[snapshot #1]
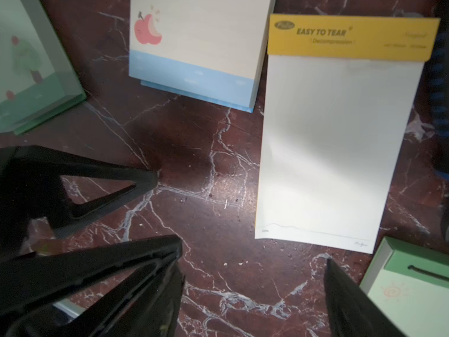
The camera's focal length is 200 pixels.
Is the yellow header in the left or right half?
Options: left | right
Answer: right
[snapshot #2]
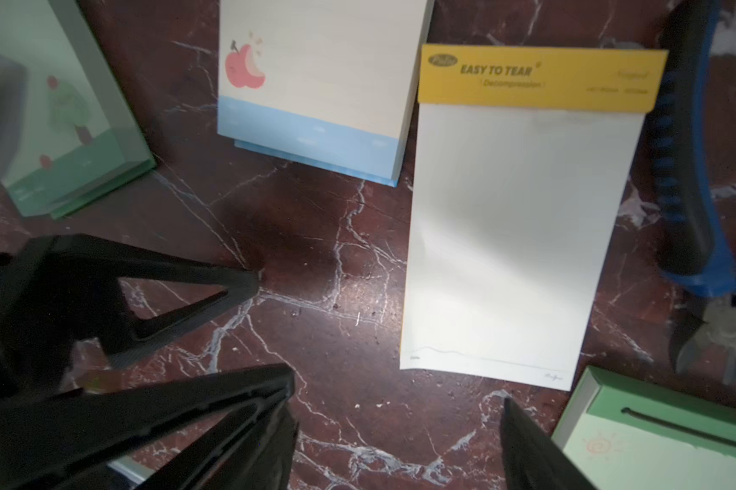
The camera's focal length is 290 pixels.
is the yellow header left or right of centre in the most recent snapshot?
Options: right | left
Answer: right
